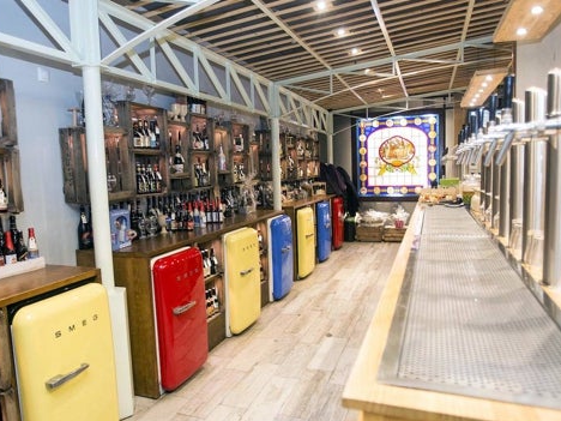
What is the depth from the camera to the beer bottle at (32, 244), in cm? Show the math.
Edge pixels: (31, 227), (33, 258)
Physical size parallel to the image plane ≈ 19.2 cm
Size in the image = sqrt((33 - 31)^2 + (258 - 227)^2) = 31 px
Focal length ≈ 450 px
Depth = focal length * physical size / size in the image = 450 * 19.2 / 31 = 278.7 cm
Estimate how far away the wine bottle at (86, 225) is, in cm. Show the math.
Edge pixels: (83, 207), (86, 249)
Physical size parallel to the image plane ≈ 31.4 cm
Size in the image = sqrt((86 - 83)^2 + (249 - 207)^2) = 42 px
Depth = focal length * physical size / size in the image = 450 * 31.4 / 42 = 336.4 cm
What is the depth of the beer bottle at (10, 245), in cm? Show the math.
Edge pixels: (7, 230), (11, 264)
Physical size parallel to the image plane ≈ 19.7 cm
Size in the image = sqrt((11 - 7)^2 + (264 - 230)^2) = 34 px
Depth = focal length * physical size / size in the image = 450 * 19.7 / 34 = 260.7 cm
